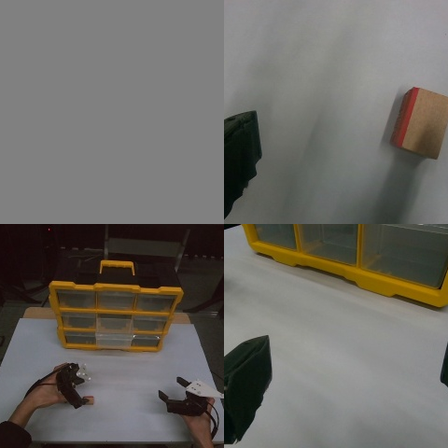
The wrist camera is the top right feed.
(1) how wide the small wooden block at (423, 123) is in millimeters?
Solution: 26 millimetres
